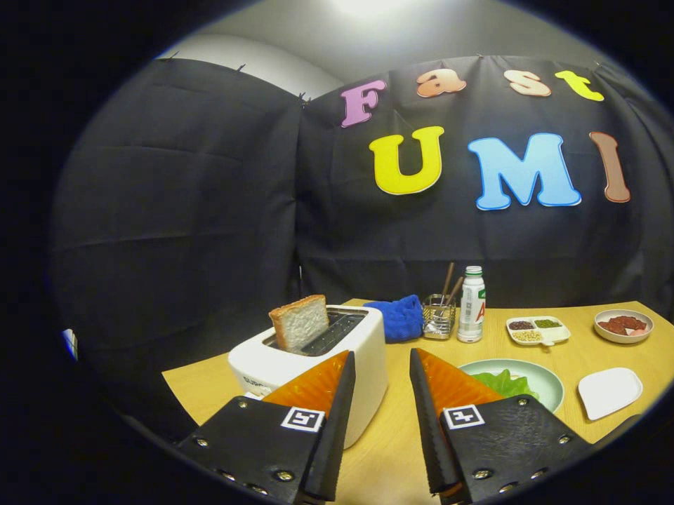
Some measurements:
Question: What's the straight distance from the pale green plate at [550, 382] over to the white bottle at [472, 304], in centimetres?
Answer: 27.1 centimeters

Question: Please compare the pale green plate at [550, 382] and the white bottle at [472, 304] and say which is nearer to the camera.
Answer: the pale green plate

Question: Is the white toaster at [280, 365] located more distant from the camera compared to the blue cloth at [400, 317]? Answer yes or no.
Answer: no

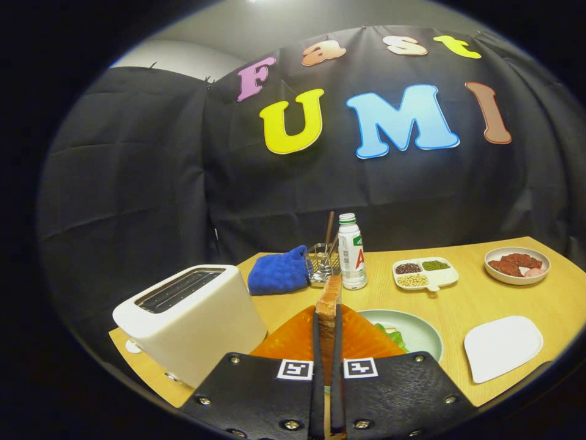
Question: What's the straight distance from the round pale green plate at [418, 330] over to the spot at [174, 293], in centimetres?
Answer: 35.9 centimeters

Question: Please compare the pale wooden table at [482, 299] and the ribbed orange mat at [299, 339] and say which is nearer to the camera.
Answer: the ribbed orange mat

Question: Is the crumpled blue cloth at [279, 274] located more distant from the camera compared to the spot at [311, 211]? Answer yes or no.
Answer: no

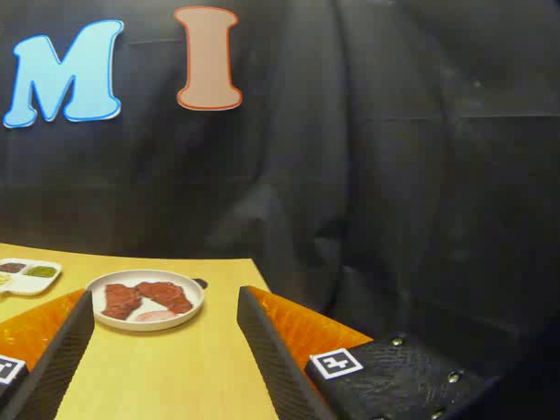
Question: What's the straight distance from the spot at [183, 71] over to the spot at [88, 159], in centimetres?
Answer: 32.7 centimeters

